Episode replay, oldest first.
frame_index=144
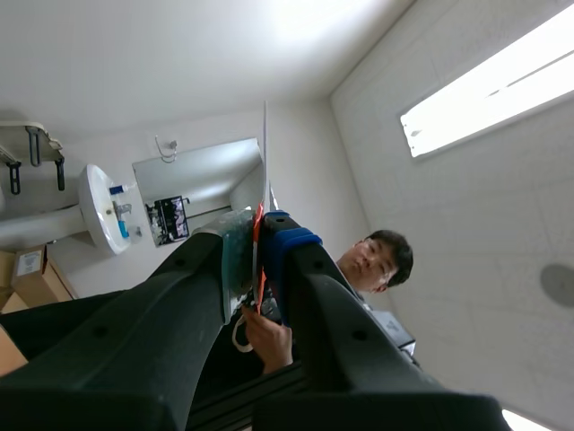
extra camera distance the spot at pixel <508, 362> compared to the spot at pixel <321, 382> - 167 centimetres
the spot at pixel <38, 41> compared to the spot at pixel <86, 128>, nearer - the spot at pixel <38, 41>
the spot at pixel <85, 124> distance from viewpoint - 202 centimetres
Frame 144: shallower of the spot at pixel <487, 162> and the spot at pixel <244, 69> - the spot at pixel <487, 162>
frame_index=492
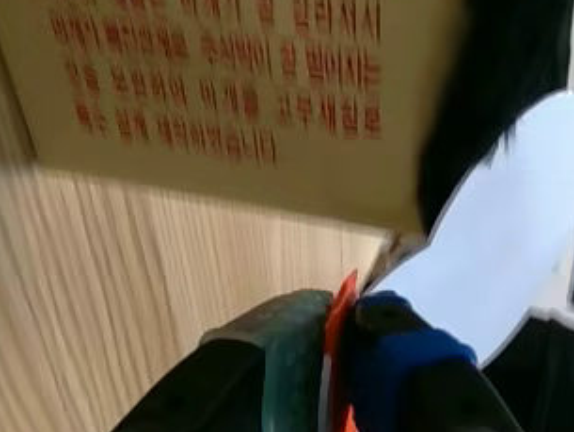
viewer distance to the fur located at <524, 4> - 11 centimetres
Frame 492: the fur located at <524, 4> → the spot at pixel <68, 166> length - 11 centimetres
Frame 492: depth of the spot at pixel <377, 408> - 10 centimetres
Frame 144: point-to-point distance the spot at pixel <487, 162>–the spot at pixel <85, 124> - 214 centimetres
